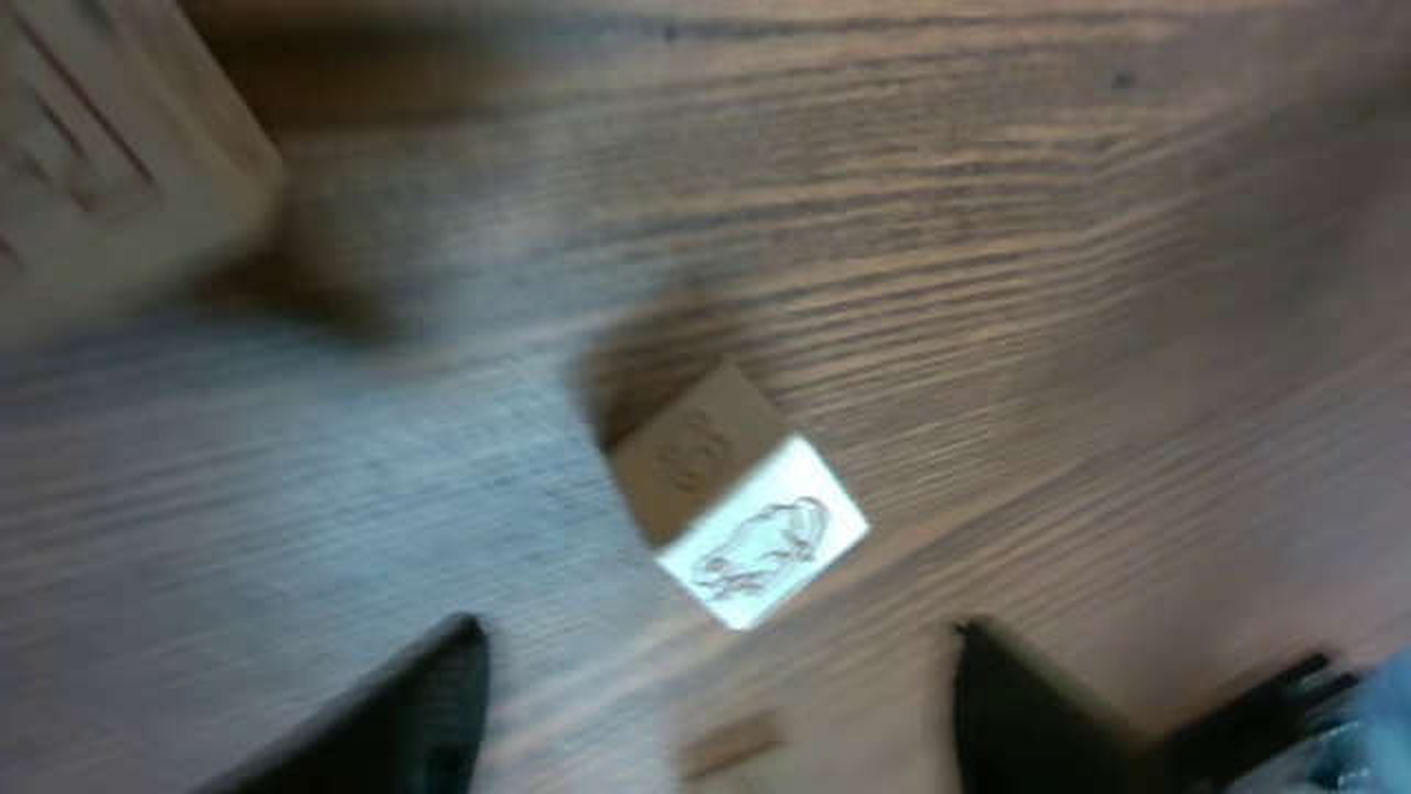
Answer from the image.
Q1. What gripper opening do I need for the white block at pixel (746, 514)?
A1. about 1.2 inches

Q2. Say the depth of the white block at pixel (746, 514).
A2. about 4.5 inches

